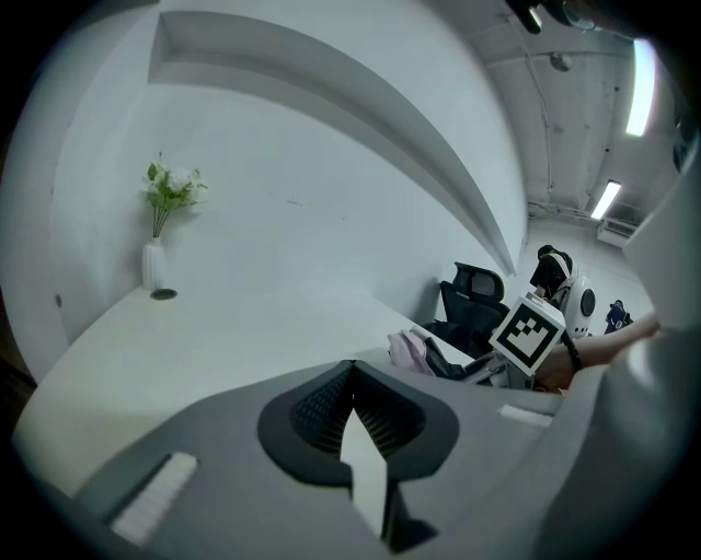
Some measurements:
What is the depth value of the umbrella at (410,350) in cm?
24.5 cm.

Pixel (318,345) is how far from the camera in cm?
29.8 cm.

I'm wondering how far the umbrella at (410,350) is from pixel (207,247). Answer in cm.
52.9 cm.

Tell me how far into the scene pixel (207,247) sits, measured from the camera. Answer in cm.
35.6 cm.

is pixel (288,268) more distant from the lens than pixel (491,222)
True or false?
False.

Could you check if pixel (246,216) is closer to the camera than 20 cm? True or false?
False.

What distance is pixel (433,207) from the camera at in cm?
78.9 cm.

